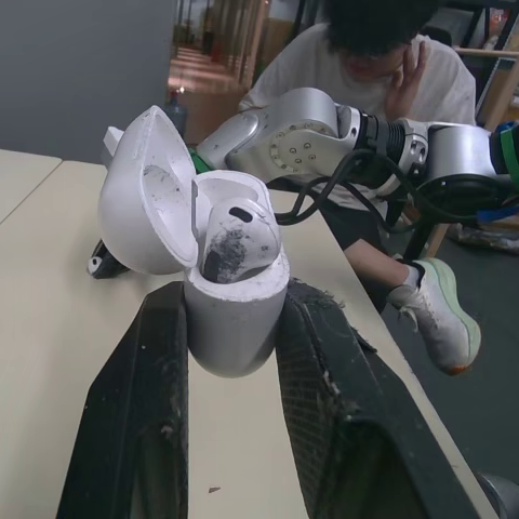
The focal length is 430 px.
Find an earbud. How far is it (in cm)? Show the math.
Location: (242, 237)
Opposite edges: (237, 280), (249, 199)
Apparent size = sqrt((249 - 237)**2 + (280 - 199)**2) = 82 px
Real size ~ 1.6 cm
Depth = focal length * real size / apparent size = 430 * 1.6 / 82 = 8.4 cm
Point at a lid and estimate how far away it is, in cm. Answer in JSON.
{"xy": [146, 204], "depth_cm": 7.3}
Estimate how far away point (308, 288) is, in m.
0.084
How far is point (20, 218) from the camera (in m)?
0.464
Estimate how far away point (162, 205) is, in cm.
8.1
